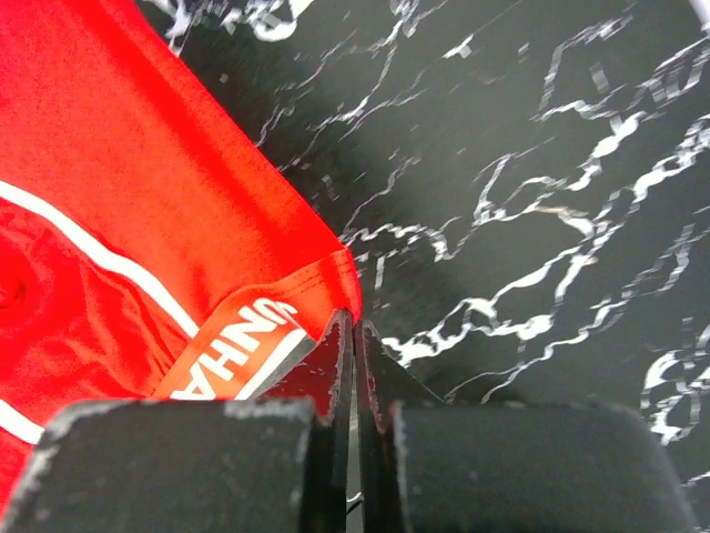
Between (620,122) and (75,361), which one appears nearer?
(75,361)

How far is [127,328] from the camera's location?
218 mm

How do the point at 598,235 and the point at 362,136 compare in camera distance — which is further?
the point at 598,235

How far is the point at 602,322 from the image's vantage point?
0.26m

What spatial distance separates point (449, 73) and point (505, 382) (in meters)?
0.17

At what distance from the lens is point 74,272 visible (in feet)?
0.72

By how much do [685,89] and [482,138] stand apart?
126 millimetres

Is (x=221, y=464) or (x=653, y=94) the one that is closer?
(x=221, y=464)

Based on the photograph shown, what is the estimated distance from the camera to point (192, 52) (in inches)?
8.44

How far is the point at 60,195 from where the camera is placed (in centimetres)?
21.3

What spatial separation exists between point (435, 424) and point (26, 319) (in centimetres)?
25.4

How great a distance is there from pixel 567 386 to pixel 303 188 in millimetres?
193

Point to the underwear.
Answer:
(133, 189)

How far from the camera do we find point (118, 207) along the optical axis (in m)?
0.21

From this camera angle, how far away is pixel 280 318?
198mm

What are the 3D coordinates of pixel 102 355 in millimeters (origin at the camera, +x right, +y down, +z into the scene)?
(-131, 43, 219)

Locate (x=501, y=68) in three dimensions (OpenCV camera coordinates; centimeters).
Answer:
(7.7, -11.0, 23.4)

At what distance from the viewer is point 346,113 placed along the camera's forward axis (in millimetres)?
227
